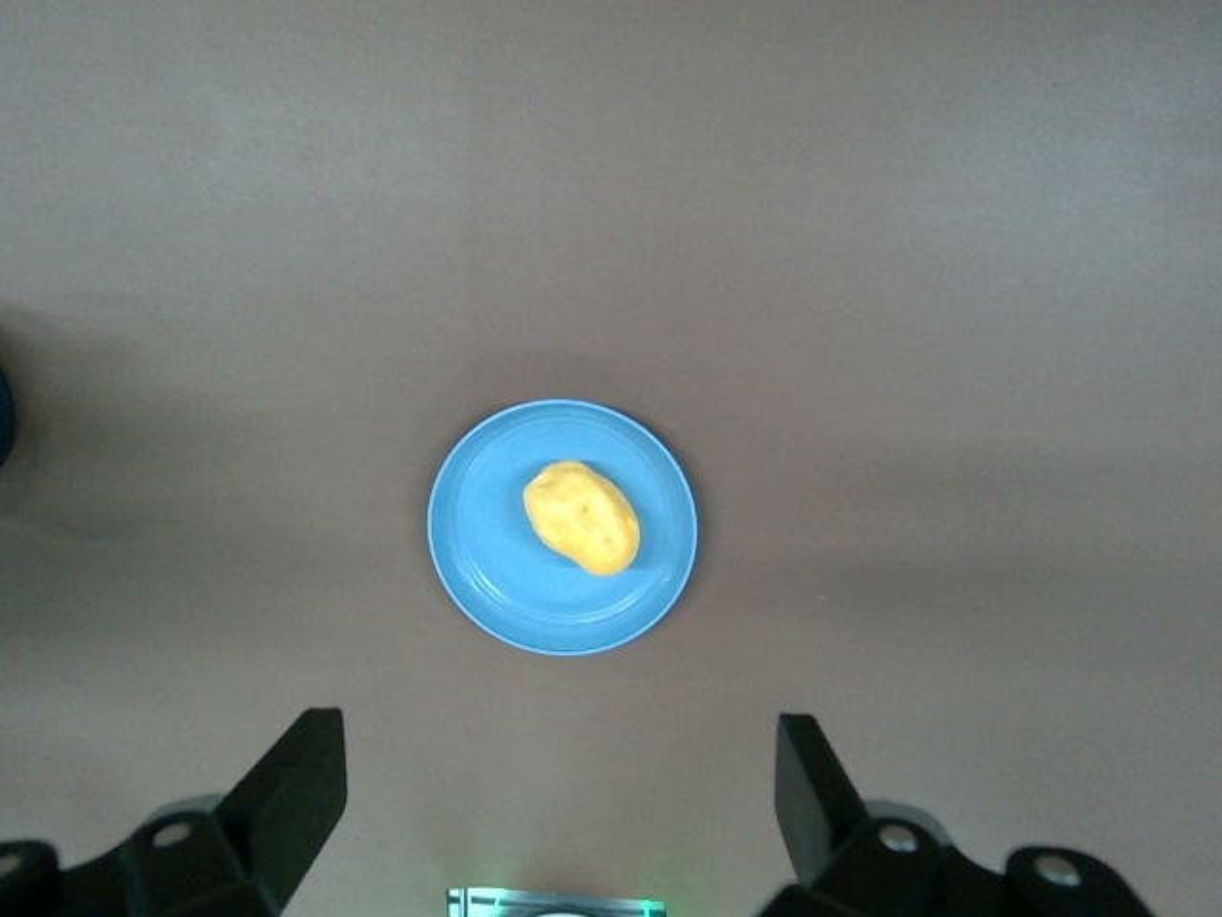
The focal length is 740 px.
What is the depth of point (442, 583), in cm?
58.1
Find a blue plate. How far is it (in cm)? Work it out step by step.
Position in the image: (516, 587)
Opposite edges: (428, 527), (695, 527)
Span in pixels = 695 - 428 = 267 px
True span ~ 19.8 cm
Depth = focal length * true span / span in pixels = 740 * 19.8 / 267 = 54.9 cm
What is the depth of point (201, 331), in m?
0.540
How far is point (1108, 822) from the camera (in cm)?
60.8
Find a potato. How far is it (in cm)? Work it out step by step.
Position in the image: (579, 511)
Opposite edges: (532, 482), (636, 552)
Span in pixels = sqrt((636 - 532)**2 + (552 - 482)**2) = 125 px
True span ~ 8.8 cm
Depth = focal length * true span / span in pixels = 740 * 8.8 / 125 = 52.1 cm
